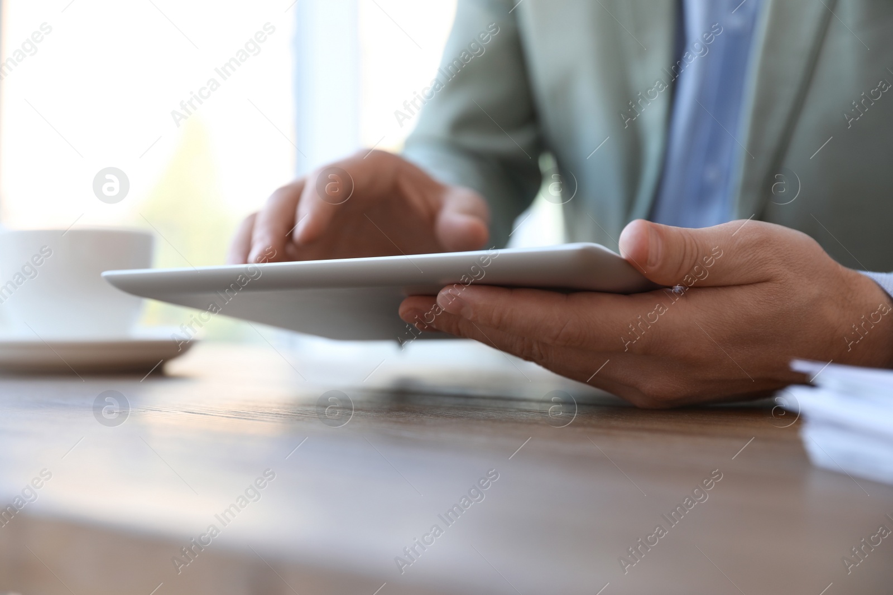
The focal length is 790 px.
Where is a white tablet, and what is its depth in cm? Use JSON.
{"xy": [370, 284], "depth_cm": 31.6}
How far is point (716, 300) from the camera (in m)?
0.34
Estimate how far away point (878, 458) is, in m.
0.23
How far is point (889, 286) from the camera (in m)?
0.41
